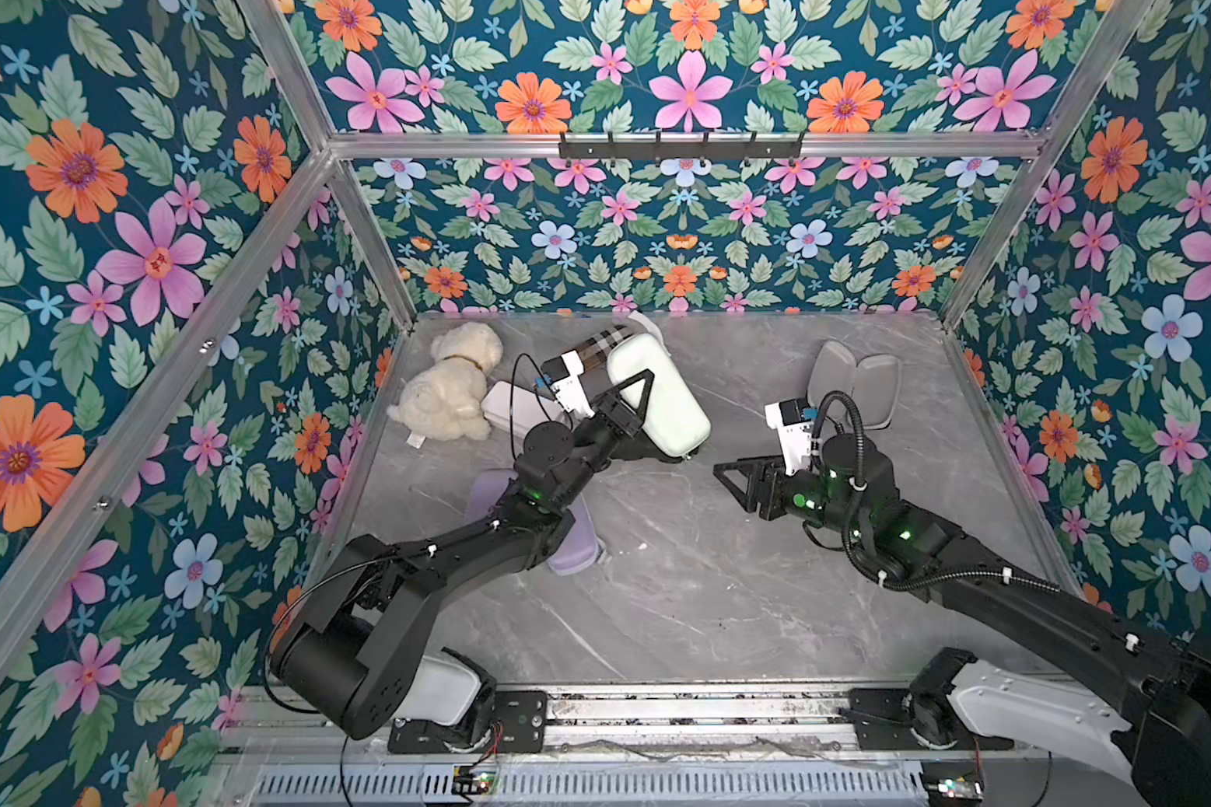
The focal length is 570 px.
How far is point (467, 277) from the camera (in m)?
1.190
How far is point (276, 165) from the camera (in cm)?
85.9
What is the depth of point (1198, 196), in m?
0.711
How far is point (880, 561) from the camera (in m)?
0.585
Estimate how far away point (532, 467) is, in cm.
62.4
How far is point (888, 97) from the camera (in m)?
0.907
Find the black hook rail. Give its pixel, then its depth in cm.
(706, 150), 94.3 cm
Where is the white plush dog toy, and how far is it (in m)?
(441, 398), 0.981 m
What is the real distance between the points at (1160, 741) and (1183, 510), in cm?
47.1
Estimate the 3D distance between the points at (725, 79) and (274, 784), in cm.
114.5
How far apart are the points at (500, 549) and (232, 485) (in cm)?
46.5
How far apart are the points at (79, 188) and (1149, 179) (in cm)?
127.2
